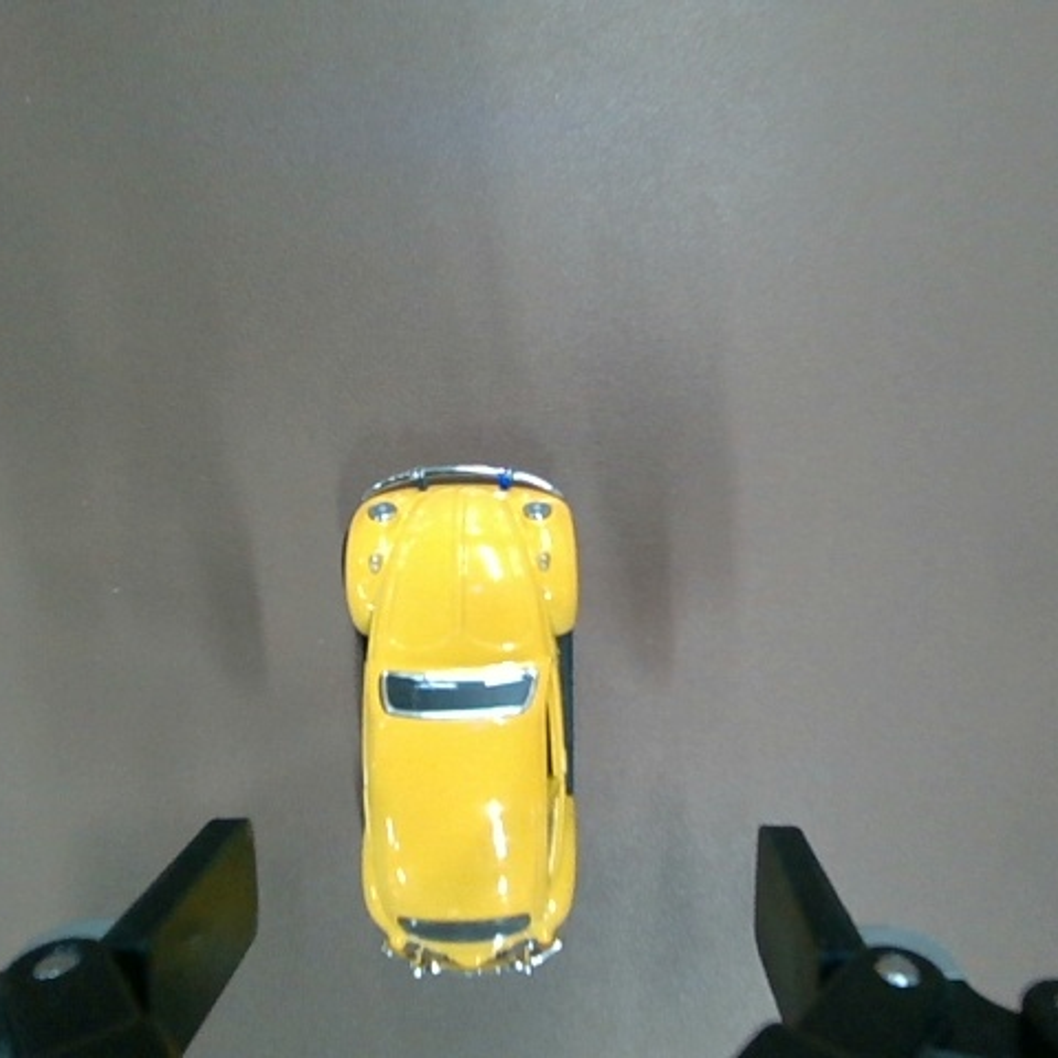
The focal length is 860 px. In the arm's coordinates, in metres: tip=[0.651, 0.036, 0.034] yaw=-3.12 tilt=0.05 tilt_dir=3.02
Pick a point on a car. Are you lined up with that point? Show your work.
Car: at (466, 752)
Going straight down, the gripper lands at: (513, 836)
Gap right in the image ≈ -0.009 m
Gap up in the image ≈ 0.018 m
Image right, in the arm's axes = (cos(yaw), sin(yaw)) = (cos(-3.12), sin(-3.12)) = (-1.000, -0.022)
Image up, in the arm's axes = (-sin(yaw), cos(yaw)) = (0.022, -1.000)
Move = gap right × image right + gap up × image up = -0.009 × (-1.000, -0.022) + 0.018 × (0.022, -1.000) = (0.009, -0.018) m
New position = tip + move = (0.651, 0.036) + (0.009, -0.018) = (0.660, 0.018) m
Distance to move = √(0.009² + (-0.018)²) = 0.02012 m
Lined up (within 0.02 m)? 0.02012 ≥ 0.02, so no
